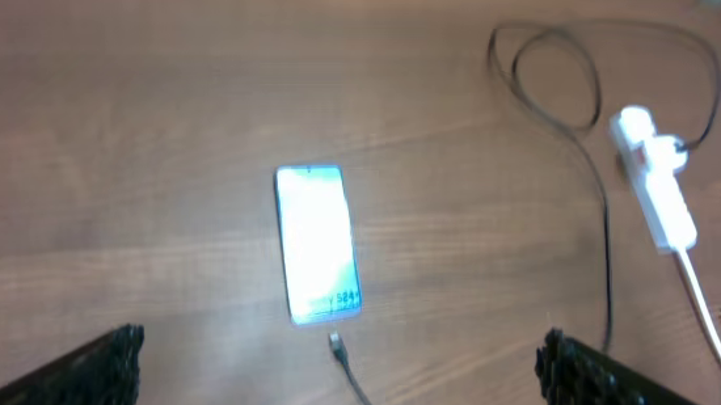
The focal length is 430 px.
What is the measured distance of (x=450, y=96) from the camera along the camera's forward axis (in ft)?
1.877

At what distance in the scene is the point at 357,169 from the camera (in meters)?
0.496

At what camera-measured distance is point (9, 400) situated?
0.059 meters

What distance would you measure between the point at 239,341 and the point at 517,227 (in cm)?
36.1

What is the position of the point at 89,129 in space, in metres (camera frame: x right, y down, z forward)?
(-0.269, -0.073, 0.410)

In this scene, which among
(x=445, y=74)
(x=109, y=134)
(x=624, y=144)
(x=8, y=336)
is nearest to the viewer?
(x=8, y=336)

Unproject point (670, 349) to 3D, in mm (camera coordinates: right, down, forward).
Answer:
(412, 195, 577)

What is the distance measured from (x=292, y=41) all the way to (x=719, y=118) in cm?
74.6

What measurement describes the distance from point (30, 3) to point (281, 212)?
0.338m

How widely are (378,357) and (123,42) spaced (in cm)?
43.1

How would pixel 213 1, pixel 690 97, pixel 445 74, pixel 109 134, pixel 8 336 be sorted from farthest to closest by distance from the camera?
pixel 690 97 → pixel 445 74 → pixel 213 1 → pixel 109 134 → pixel 8 336

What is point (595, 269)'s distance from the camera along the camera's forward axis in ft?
1.877

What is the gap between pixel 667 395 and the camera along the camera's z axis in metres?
0.069

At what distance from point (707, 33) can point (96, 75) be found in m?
1.019

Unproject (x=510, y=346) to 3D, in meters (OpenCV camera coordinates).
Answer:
(0.173, 0.167, 0.498)

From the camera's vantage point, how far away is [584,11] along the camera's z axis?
2.346ft

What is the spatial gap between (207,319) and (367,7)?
43.7 centimetres

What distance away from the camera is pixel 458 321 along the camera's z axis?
48.5 centimetres

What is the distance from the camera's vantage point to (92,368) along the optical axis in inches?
2.94

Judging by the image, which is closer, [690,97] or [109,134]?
[109,134]

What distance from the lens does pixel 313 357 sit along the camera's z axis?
42.3 centimetres

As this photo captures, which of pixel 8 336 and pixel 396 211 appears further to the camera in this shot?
pixel 396 211
